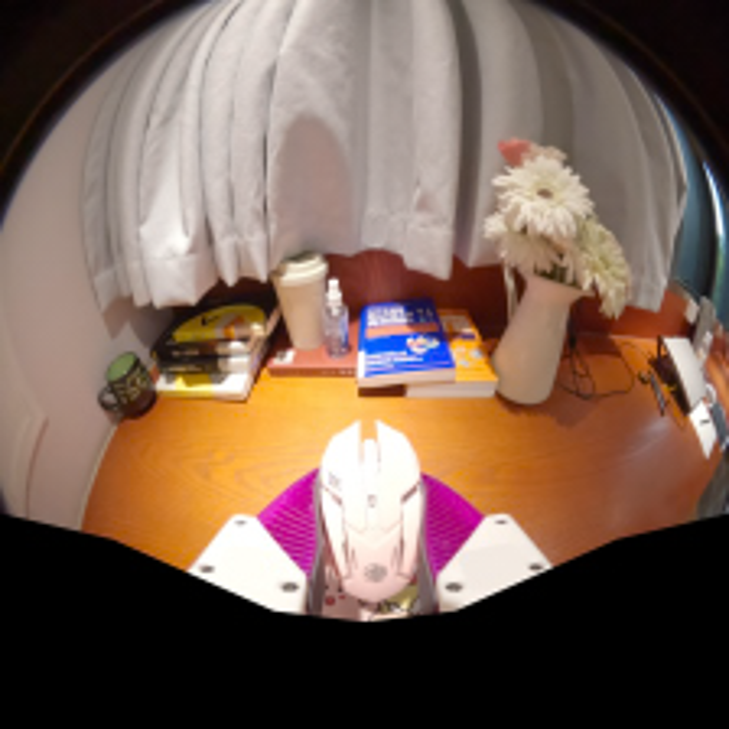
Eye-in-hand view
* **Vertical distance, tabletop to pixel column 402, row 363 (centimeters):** 5.4
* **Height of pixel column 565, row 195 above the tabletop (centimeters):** 33.1
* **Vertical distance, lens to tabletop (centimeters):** 33.2
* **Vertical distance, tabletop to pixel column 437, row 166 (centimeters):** 33.0
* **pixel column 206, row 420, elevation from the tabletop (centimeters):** 0.0
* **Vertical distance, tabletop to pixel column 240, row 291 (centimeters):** 9.7
